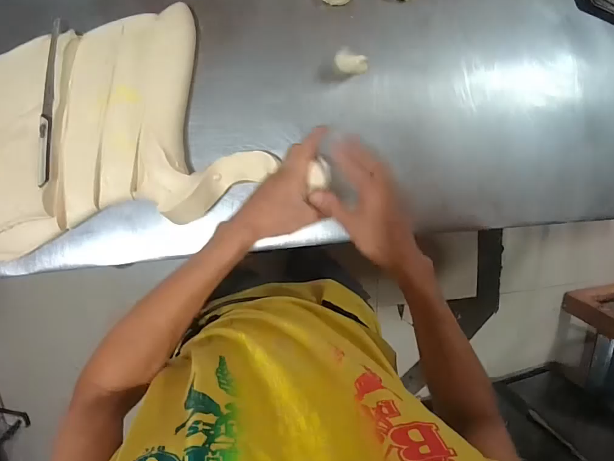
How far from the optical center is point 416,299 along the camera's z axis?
0.399 metres

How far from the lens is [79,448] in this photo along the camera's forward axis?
22.4cm

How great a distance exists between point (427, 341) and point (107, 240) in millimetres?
491

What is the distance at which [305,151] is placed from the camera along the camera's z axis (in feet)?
1.444

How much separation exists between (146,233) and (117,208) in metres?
0.063

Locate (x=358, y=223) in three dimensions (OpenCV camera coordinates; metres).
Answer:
(0.057, -0.008, 0.411)

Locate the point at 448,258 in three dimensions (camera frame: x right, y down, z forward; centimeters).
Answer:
(59.6, 10.7, 148.1)

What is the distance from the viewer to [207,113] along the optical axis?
54.3cm

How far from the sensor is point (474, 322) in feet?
5.187

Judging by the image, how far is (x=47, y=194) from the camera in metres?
0.477

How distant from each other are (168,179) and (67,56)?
30.5 cm

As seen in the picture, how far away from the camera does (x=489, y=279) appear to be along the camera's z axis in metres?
1.567

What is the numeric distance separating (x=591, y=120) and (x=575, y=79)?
99mm

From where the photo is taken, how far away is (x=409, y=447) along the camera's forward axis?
0.652 ft

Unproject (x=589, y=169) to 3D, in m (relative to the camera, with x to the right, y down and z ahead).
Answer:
(0.641, -0.149, 0.652)

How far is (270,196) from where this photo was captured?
41.5 cm
